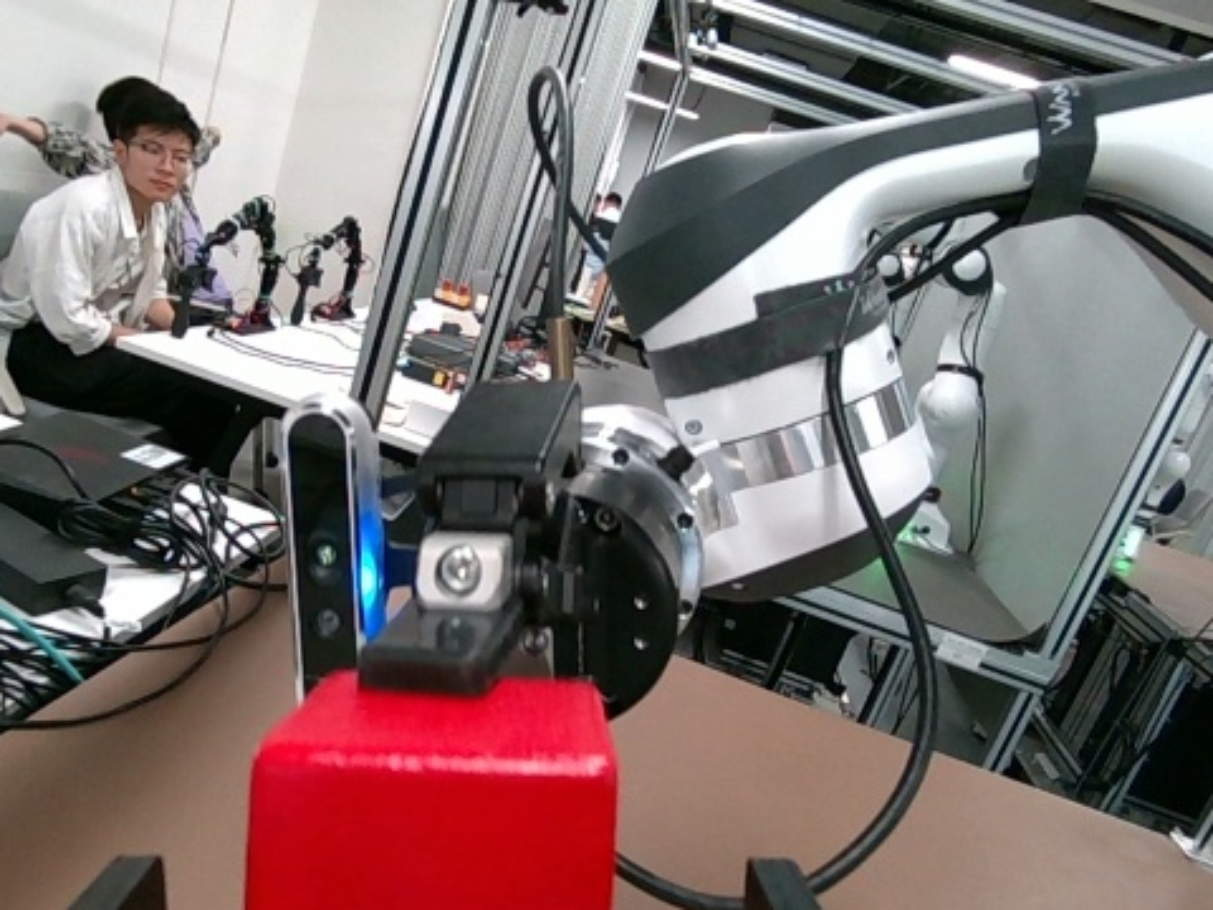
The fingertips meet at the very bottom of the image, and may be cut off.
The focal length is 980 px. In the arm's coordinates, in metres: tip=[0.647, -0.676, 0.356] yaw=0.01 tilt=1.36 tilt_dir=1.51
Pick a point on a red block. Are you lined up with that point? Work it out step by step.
Red block: pixel (430, 832)
Going straight down, the gripper lands at: (458, 881)
Offset right in the picture: about -0.007 m
Offset up in the picture: about 0.003 m
Picture right, in the arm's axes = (cos(yaw), sin(yaw)) = (cos(0.01), sin(0.01)) = (1.000, 0.010)
Picture up, in the arm's axes = (-sin(yaw), cos(yaw)) = (-0.010, 1.000)
Move = offset right * picture right + offset up * picture up = -0.007 * (1.000, 0.010) + 0.003 * (-0.010, 1.000) = (-0.007, 0.003) m
Target = tip + move = (0.647, -0.676) + (-0.007, 0.003) = (0.640, -0.673) m
Distance to move = sqrt((-0.007)^2 + 0.003^2) = 0.008 m
Lined up (within 0.02 m)? 0.008 < 0.02, so yes
